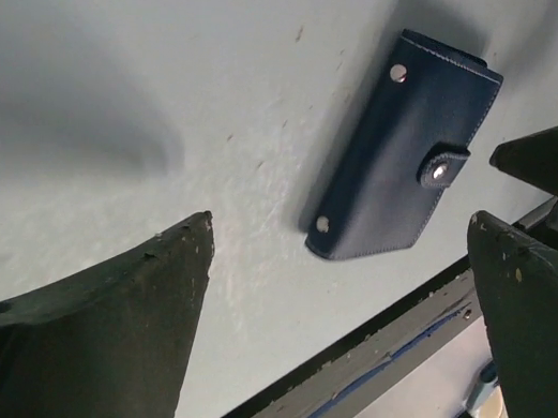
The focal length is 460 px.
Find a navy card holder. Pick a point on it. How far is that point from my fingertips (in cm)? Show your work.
Where the fingertips would meet: pixel (337, 220), depth ≈ 14.9 cm
Navy card holder: pixel (435, 90), depth ≈ 19.2 cm
Forward = object depth - fingertip depth = 19.2 - 14.9 = 4.3 cm
Right of the fingertips ≈ 4.0 cm
Down from the fingertips ≈ -4.8 cm
Distance = √(forward² + right² + down²) = √(4.3² + 4.0² + (-4.8)²) = 7.6 cm
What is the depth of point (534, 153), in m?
0.25
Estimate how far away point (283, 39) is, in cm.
15.0
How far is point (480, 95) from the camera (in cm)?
21.6
